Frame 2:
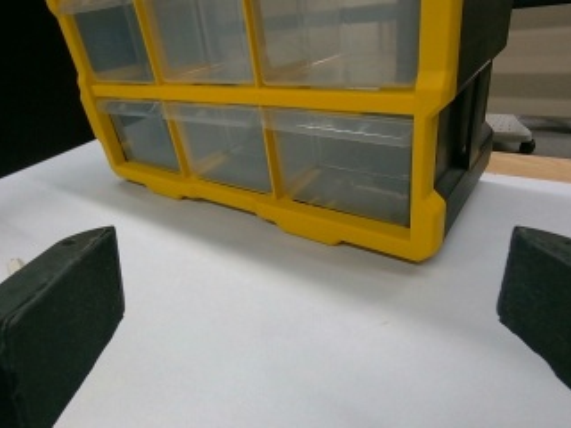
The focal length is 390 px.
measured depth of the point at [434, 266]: 27.0 cm.
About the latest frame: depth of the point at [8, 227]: 41.5 cm.
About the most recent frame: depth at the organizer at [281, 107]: 27.9 cm.
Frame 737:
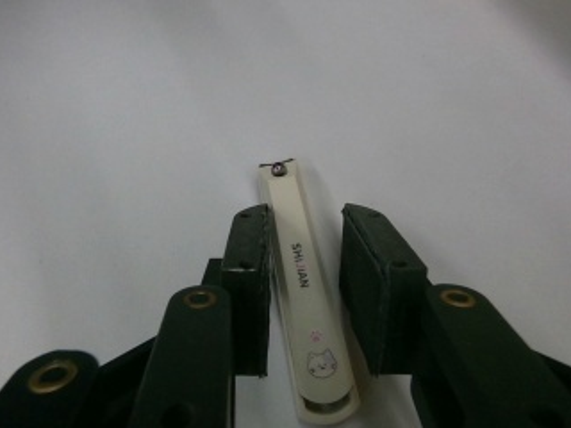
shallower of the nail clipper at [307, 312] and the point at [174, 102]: The nail clipper at [307, 312].
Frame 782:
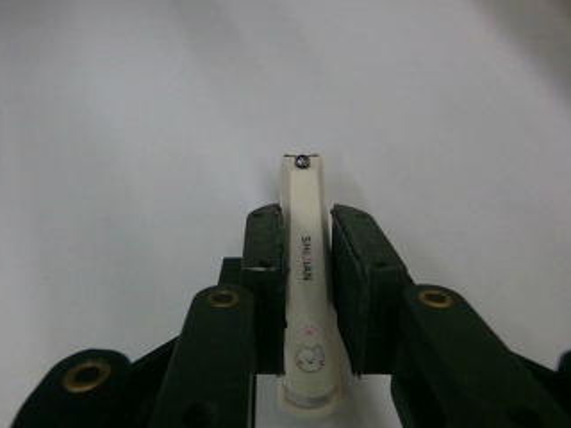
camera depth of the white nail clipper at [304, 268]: 8.3 cm.
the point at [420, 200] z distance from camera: 13.1 cm.
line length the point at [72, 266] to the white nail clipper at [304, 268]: 8.2 cm.
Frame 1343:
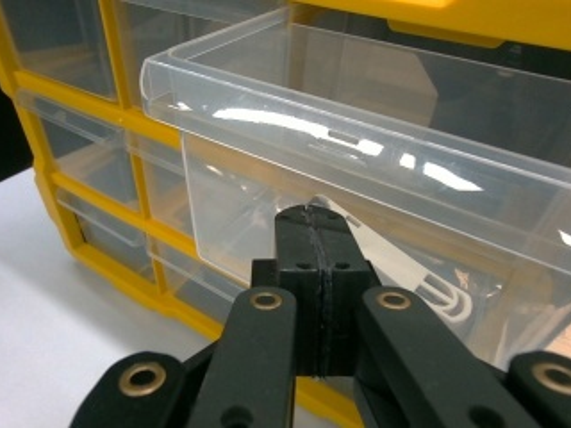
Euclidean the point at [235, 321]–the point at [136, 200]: 26.5 cm.
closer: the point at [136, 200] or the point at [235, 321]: The point at [235, 321].
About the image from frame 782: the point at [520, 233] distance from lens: 12.6 cm.
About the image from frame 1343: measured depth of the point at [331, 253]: 9.2 cm.
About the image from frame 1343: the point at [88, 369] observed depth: 33.3 cm.
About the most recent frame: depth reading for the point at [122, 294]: 39.7 cm.
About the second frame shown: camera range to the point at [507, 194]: 11.9 cm.
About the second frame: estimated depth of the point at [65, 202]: 12.1 cm.
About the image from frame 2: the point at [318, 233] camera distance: 30.6 cm.
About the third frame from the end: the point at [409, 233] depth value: 11.5 cm.
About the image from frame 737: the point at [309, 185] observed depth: 12.2 cm.
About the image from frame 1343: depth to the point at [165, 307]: 36.5 cm.
